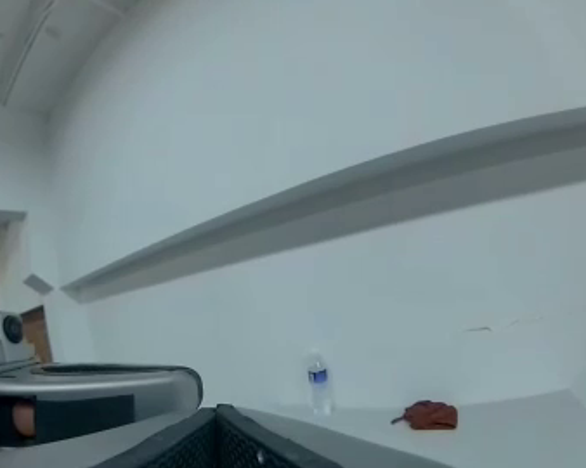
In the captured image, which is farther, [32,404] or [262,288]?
[262,288]

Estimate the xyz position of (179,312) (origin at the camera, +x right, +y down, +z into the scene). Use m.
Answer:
(-0.466, 0.329, 0.989)

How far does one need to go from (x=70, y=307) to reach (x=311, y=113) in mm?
1759

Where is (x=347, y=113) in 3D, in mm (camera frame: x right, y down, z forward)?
(145, -300, 672)

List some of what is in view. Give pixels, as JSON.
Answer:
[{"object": "water bottle", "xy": [319, 382]}]

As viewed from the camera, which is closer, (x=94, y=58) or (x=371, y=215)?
(x=371, y=215)

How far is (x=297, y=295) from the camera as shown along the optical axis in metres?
0.828

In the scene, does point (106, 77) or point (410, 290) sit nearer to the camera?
point (410, 290)

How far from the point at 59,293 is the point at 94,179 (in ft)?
2.778

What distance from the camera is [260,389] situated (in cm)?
84.1

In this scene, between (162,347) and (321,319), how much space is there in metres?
0.758

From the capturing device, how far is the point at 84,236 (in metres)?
1.111

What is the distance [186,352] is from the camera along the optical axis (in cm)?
96.3

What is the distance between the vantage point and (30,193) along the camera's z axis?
1.246 meters

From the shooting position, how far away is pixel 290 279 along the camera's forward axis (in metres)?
0.840

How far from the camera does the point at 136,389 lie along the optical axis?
82 millimetres

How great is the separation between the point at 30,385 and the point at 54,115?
2.400 m

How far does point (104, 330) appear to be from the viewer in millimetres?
1191
